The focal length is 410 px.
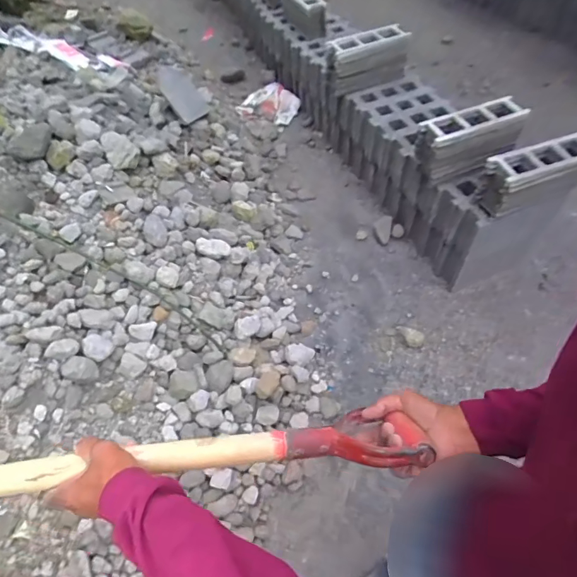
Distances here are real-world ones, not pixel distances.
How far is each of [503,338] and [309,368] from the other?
2.694ft

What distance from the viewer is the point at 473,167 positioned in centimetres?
165.5

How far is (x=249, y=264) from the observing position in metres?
1.821

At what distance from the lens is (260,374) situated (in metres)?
1.513

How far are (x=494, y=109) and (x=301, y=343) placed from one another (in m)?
1.205

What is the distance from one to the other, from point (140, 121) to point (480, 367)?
2.030 meters

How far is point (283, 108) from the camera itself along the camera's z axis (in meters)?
2.746

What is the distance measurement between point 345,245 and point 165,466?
5.566 ft

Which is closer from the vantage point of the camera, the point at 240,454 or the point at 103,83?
the point at 240,454

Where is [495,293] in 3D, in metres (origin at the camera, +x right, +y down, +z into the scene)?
(0.930, 0.024, 1.851)

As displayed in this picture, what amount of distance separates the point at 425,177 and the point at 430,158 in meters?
0.134

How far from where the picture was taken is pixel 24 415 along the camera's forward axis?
48.15 inches

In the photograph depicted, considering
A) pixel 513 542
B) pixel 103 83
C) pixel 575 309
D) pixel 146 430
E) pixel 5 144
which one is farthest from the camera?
pixel 103 83

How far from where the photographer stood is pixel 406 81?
219.6cm

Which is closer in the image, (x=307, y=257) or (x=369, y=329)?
(x=369, y=329)

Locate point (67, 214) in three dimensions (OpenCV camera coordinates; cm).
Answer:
(-87.0, -28.9, 162.2)

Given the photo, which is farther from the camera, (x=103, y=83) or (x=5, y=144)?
(x=103, y=83)

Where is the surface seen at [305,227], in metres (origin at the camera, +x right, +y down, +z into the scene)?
(0.086, -0.313, 2.122)

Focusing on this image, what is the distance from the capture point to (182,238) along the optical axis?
1.739 meters

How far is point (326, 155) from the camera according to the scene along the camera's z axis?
2.482 meters

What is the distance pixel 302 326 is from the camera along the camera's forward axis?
173.2 centimetres

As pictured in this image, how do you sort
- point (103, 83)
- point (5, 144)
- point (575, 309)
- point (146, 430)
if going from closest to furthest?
point (146, 430), point (5, 144), point (575, 309), point (103, 83)

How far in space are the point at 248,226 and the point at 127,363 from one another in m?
0.849
